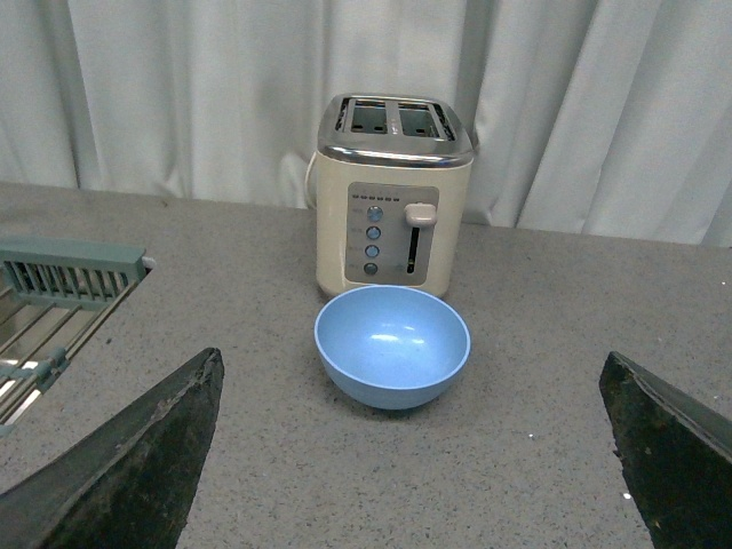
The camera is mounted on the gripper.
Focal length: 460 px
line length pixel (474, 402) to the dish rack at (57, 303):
0.547 m
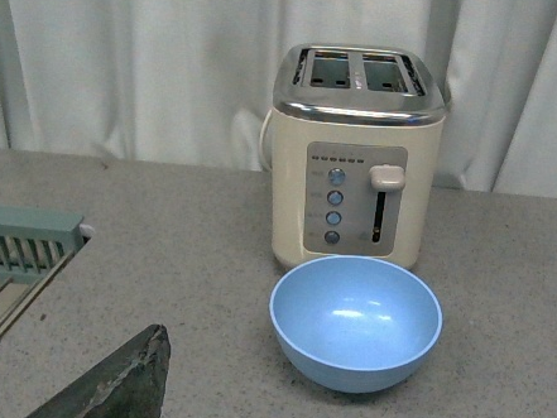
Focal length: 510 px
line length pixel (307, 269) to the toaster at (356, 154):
0.108 m
